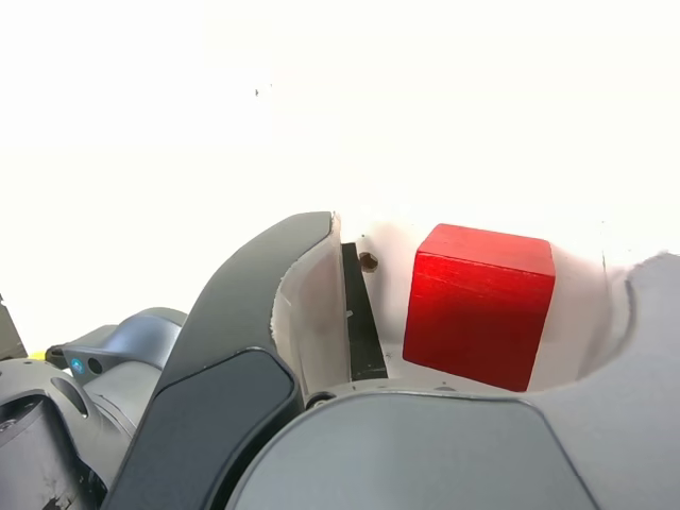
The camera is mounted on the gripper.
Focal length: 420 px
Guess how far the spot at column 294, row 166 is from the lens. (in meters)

0.182 meters

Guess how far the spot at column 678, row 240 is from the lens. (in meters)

0.135 meters

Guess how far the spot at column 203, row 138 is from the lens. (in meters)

0.196 meters

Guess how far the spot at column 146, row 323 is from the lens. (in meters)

0.236 meters

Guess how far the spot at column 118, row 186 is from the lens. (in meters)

0.228 meters

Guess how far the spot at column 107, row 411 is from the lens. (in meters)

0.191 meters

